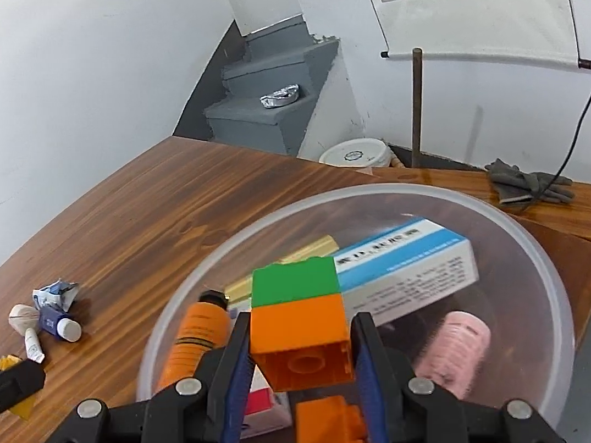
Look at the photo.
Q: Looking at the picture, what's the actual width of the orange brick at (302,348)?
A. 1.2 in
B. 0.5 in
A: A. 1.2 in
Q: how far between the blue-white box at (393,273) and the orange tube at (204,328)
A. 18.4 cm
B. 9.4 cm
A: B. 9.4 cm
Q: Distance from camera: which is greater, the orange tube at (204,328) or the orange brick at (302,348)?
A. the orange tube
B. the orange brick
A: A. the orange tube
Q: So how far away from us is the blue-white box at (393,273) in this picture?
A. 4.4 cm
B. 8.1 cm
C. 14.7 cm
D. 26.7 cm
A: C. 14.7 cm
